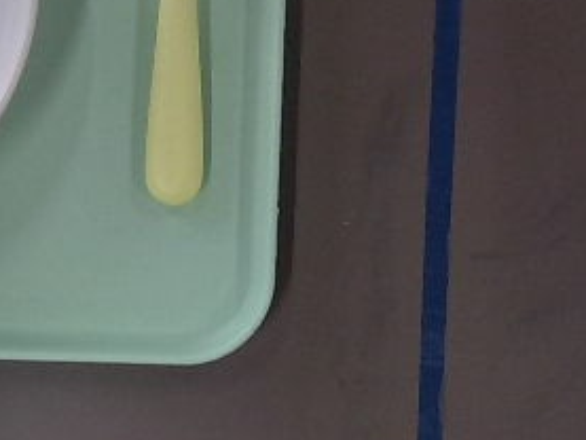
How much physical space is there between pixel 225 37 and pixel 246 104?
2.7 centimetres

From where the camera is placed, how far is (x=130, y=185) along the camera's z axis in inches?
15.25

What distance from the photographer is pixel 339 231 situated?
0.394 metres

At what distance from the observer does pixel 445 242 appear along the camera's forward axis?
39.6 centimetres

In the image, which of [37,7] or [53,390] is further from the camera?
[53,390]

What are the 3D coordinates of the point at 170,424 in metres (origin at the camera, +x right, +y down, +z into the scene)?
(-0.050, 0.083, 0.390)

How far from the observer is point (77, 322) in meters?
0.386

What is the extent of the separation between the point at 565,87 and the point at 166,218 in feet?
0.539

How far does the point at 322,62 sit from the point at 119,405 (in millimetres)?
158

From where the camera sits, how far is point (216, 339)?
0.383m

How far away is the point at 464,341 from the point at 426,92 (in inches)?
3.94

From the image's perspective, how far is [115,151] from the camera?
1.269 ft

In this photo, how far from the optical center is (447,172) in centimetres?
39.6

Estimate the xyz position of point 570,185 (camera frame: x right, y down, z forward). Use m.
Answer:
(0.109, -0.013, 0.399)

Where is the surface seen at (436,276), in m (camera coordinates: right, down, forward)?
(0.057, 0.023, 0.396)

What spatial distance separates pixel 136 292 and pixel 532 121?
0.169 metres

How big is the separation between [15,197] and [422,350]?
0.567 feet

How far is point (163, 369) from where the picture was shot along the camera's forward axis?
39.0cm

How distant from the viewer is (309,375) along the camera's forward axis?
0.394m
